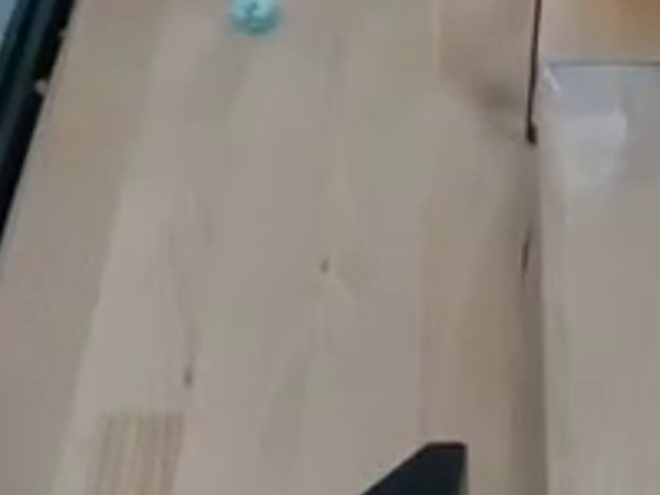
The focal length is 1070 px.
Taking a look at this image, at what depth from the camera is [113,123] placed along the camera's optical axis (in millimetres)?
543

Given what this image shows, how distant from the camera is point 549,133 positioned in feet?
1.488

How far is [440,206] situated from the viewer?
492 millimetres

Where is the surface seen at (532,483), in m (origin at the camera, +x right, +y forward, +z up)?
(0.080, 0.410, -0.092)

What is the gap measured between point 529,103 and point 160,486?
24.1cm

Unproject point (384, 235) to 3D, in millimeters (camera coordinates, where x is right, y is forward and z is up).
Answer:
(26, 485, 5)

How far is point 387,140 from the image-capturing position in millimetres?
517

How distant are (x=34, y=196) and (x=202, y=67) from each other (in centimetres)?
10.4

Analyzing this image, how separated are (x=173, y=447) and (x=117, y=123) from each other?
0.580 feet

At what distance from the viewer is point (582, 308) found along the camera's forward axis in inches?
15.80

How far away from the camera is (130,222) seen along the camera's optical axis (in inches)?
19.95

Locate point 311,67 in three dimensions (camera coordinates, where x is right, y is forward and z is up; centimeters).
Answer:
(-0.6, 54.9, 8.9)

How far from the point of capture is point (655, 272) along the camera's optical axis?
1.337 ft

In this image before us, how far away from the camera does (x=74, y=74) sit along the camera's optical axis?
565 millimetres

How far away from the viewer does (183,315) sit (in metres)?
0.475
